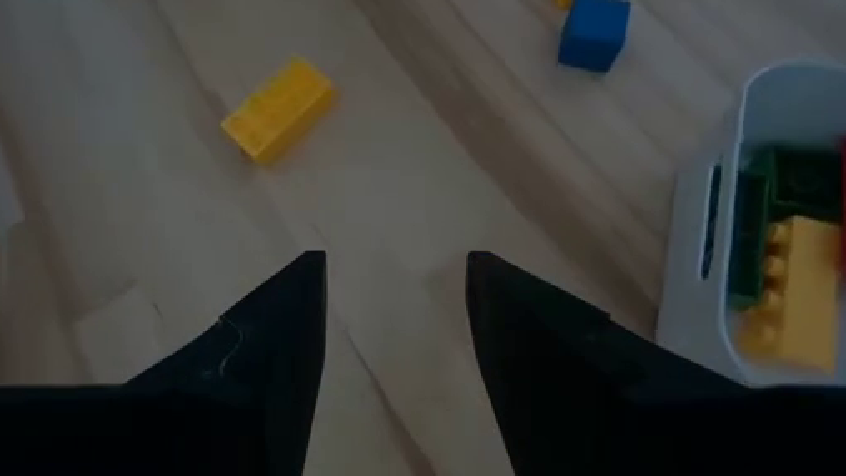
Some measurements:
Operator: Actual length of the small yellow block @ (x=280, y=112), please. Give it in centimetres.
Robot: 6.5 cm
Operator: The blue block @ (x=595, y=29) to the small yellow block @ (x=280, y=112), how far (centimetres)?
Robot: 18.1 cm
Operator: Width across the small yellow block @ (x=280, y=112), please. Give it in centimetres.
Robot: 3.6 cm
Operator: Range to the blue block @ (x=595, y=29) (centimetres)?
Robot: 29.5 cm
